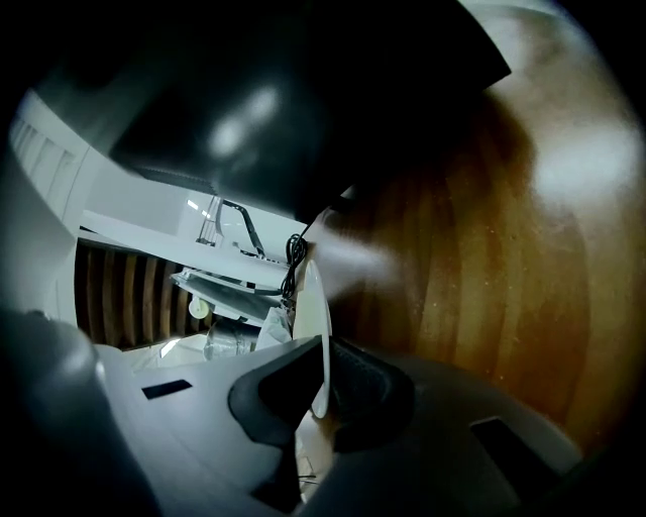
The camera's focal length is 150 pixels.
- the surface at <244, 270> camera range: 1.2 m.
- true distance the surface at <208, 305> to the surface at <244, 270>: 0.5 m.
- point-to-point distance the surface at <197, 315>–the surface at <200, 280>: 0.3 m.
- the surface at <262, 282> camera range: 1.3 m.
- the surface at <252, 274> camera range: 1.3 m.
